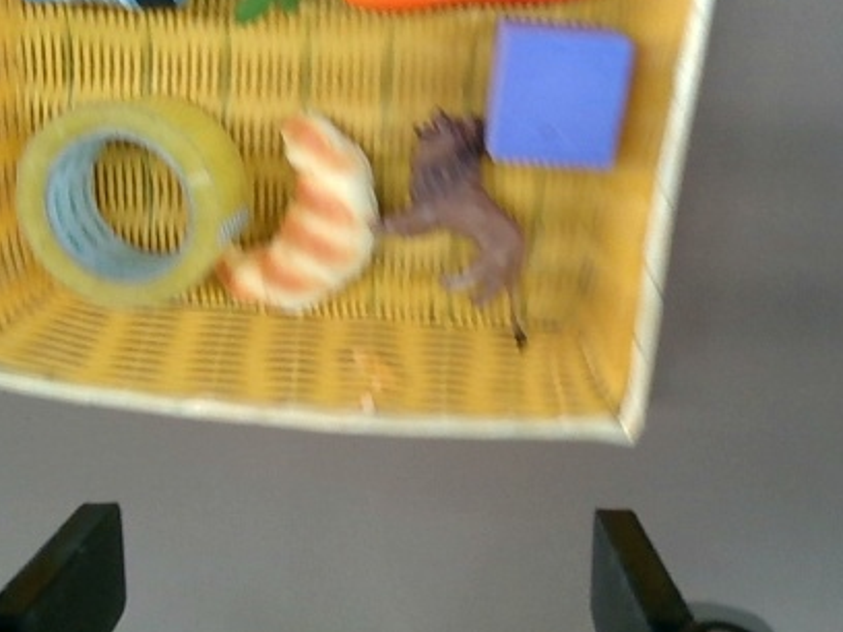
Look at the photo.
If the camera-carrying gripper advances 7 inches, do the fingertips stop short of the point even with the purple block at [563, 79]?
yes
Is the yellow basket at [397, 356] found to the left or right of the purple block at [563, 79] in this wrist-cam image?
left
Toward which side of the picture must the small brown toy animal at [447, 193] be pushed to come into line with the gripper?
left
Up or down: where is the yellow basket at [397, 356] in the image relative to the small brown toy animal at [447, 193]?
down
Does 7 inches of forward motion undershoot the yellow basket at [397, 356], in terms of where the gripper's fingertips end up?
yes
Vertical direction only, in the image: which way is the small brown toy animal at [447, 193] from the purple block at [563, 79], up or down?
down
